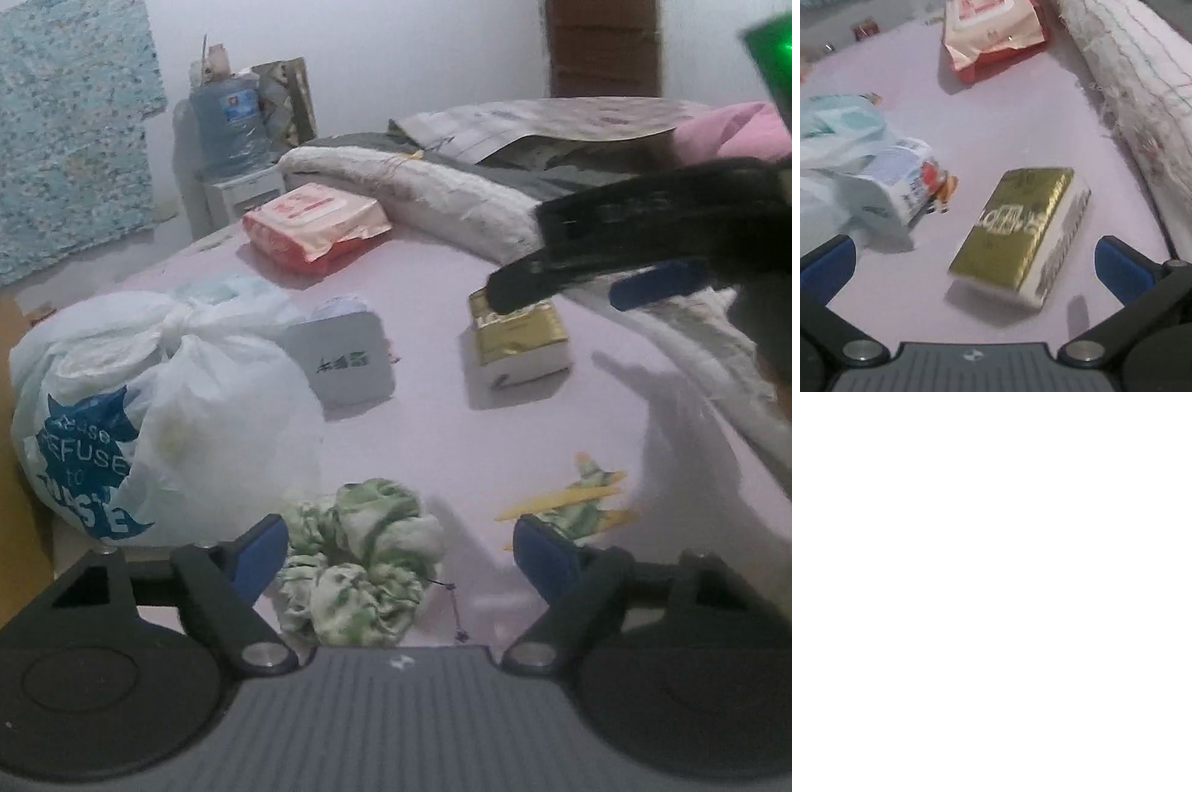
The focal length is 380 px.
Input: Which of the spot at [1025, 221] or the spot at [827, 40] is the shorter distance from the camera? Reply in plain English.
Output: The nearer to the camera, of the spot at [1025, 221] and the spot at [827, 40], is the spot at [1025, 221].
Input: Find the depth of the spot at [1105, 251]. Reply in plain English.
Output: The spot at [1105, 251] has a depth from the camera of 0.12 metres.
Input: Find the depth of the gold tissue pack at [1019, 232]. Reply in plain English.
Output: The distance between the lens and the gold tissue pack at [1019, 232] is 0.19 metres.
